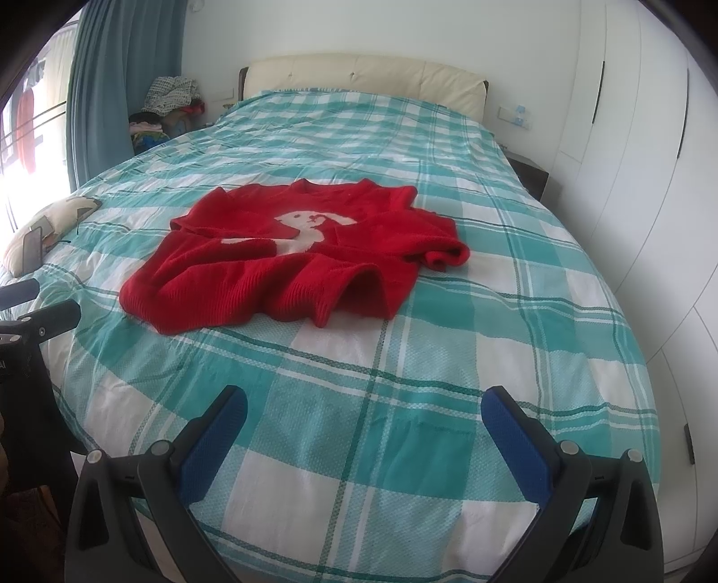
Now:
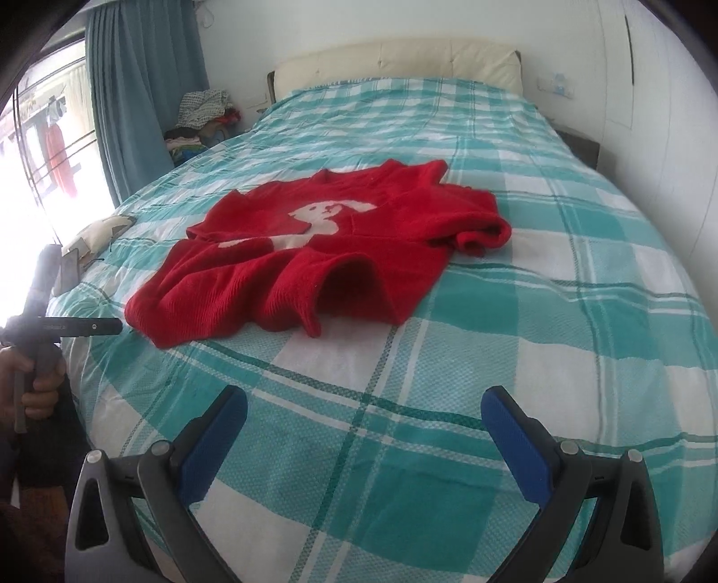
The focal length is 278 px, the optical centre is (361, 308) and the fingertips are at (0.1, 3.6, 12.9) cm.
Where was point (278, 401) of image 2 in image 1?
[303, 377]
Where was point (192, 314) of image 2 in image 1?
[203, 303]
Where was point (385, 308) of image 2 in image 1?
[381, 307]
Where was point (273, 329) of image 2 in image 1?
[284, 320]
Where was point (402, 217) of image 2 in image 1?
[381, 234]
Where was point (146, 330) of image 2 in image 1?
[148, 317]
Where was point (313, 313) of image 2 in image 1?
[331, 308]
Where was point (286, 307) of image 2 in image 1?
[307, 303]
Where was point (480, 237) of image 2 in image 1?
[444, 257]
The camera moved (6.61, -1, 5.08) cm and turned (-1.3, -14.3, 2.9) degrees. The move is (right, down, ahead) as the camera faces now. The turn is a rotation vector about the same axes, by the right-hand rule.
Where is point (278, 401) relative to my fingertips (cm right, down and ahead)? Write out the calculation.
Match in image 1: (303, 377)
Lens distortion: small
Corrected for the turn = (303, 377) rotated by (1.3, 14.3, -2.9) degrees = (377, 370)
Parallax in x = 377 - 278 = 99 px
Pixels from centre = 377 - 361 = 16 px
Depth = (focal length * move right - pixels from centre * move ahead) / parallax = (278 * 6.61 - 16 * 5.08) / 99 = (1837.58 - 81.28) / 99 = 1756.3 / 99 = 17.7 cm
Right of the camera ~ -5.8 cm
Down from the camera ~ 6.4 cm
From the fingertips = (right, down, depth) - fingertips = (-5.8, 6.4, 17.7) - (0.1, 3.6, 12.9) = (-5.9, 2.8, 4.8) cm
Is that point where the fingertips would close? no
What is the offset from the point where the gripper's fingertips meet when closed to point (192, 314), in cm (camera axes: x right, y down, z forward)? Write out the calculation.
Match in image 1: (203, 303)
Lens distortion: large, but it has little effect on this depth
Corrected for the turn = (203, 303) rotated by (1.3, 14.3, -2.9) degrees = (285, 303)
Parallax in x = 285 - 192 = 93 px
Pixels from centre = 285 - 361 = -76 px
Depth = (focal length * move right - pixels from centre * move ahead) / parallax = (278 * 6.61 - (-76) * 5.08) / 93 = (1837.58 - (-386.08)) / 93 = 2223.66 / 93 = 23.9 cm
Right of the camera ~ -16.8 cm
Down from the camera ~ 0.5 cm
From the fingertips = (right, down, depth) - fingertips = (-16.8, 0.5, 23.9) - (0.1, 3.6, 12.9) = (-16.9, -3.1, 11.0) cm
Is that point where the fingertips would close? no
